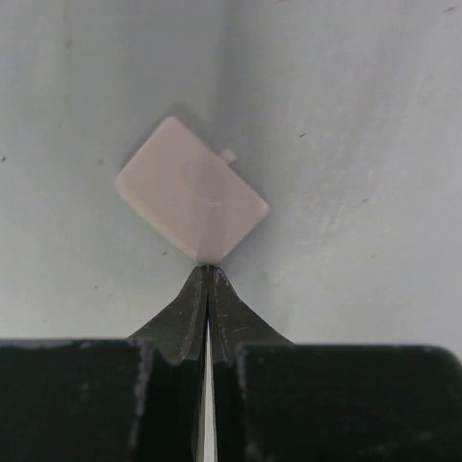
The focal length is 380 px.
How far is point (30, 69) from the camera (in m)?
0.131
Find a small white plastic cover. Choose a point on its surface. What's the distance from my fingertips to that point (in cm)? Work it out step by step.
Where the fingertips would meet: at (208, 276), depth ≈ 14.9 cm
Small white plastic cover: at (184, 188), depth ≈ 14.1 cm
Forward = object depth - fingertip depth = 14.1 - 14.9 = -0.8 cm
Right of the fingertips ≈ -0.9 cm
Down from the fingertips ≈ -3.4 cm
Straight-line distance = √(forward² + right² + down²) = √((-0.8)² + (-0.9)² + (-3.4)²) = 3.6 cm
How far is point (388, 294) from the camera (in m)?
0.149
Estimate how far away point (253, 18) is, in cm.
11.8
